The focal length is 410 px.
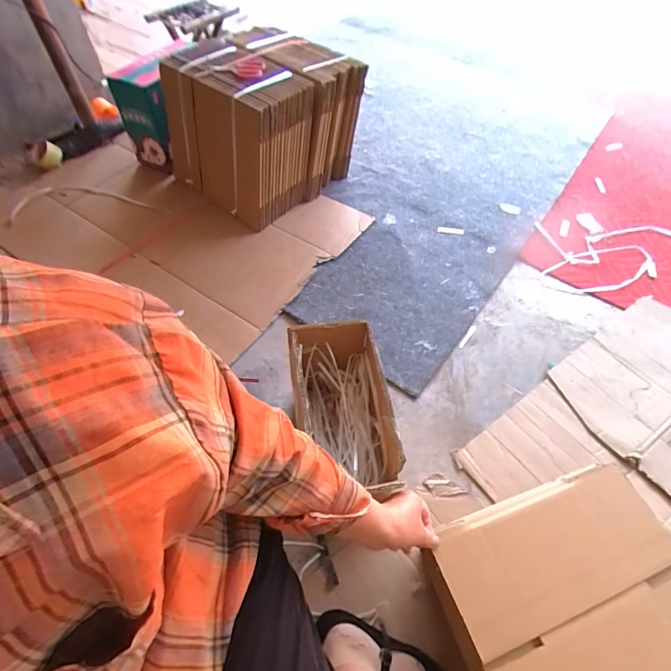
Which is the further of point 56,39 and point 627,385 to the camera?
point 56,39

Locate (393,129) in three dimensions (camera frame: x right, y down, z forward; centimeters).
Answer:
(23.2, -82.8, 164.1)

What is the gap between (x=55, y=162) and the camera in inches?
56.35

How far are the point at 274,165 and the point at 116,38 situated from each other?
1.66m

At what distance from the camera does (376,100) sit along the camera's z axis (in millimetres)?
1764

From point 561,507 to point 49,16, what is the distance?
1.86m

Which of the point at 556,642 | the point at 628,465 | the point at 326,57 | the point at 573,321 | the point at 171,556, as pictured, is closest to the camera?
the point at 171,556

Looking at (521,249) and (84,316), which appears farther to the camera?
(521,249)

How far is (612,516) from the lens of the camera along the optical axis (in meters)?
0.59

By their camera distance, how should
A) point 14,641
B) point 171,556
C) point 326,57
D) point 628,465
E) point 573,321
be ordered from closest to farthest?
point 14,641 < point 171,556 < point 628,465 < point 573,321 < point 326,57

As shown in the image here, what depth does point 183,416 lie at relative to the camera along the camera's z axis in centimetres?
23.1

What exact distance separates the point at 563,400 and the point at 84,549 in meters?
0.95

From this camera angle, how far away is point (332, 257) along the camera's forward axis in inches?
44.73

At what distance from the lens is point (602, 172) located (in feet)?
4.82

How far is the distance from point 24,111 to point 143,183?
1.704 feet

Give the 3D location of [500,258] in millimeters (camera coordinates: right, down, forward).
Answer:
(475, -222, 1174)

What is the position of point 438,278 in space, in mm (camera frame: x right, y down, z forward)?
(283, -156, 1116)

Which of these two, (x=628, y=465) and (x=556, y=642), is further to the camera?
(x=628, y=465)

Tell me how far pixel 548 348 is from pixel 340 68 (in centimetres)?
93.8

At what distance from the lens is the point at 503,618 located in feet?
1.70

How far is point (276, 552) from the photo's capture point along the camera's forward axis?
44.6 cm

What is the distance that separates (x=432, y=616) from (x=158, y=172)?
140.1cm

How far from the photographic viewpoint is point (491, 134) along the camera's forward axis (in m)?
1.57
